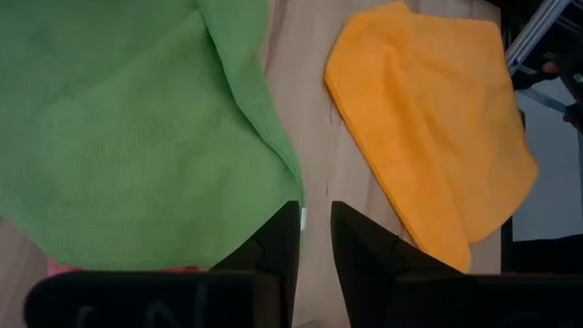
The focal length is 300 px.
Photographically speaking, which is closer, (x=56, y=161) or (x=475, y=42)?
(x=56, y=161)

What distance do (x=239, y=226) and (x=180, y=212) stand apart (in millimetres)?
50

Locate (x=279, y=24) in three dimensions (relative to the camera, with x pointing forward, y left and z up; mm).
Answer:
(309, 15, 150)

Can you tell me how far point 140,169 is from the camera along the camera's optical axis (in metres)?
0.24

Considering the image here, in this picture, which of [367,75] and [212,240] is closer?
[212,240]

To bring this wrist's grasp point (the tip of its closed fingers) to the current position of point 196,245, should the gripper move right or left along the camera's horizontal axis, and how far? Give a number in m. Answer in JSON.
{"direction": "left", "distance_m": 0.091}

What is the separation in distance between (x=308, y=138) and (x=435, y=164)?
0.15 metres

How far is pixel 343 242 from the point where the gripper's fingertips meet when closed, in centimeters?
2.2

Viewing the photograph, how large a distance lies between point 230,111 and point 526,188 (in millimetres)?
392

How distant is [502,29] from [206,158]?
0.47 metres

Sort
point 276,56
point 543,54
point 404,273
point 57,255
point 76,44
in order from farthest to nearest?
point 543,54 > point 276,56 > point 76,44 > point 57,255 > point 404,273

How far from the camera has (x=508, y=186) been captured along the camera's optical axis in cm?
37.5

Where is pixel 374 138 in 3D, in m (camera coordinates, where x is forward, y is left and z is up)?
(0.321, -0.088, 0.031)

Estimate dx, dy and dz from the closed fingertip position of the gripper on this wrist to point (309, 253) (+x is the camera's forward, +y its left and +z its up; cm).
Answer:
(16.8, -0.5, -6.3)

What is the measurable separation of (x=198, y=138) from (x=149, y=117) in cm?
4.3

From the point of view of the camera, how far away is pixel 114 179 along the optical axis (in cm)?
23.3

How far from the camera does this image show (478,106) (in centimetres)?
38.0

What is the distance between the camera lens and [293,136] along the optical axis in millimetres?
294

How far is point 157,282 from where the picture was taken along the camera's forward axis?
0.112ft

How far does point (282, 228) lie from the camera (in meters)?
0.08

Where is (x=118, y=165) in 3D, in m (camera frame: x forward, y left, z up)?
(0.236, 0.141, 0.001)

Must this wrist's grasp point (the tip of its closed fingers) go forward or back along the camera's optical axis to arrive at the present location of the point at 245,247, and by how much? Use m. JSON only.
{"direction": "back", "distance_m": 0.040}

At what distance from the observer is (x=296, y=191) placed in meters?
0.28

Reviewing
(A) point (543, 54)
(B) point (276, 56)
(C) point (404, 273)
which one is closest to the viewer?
(C) point (404, 273)

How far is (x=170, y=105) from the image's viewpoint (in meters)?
0.26

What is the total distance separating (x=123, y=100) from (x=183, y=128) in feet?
0.17
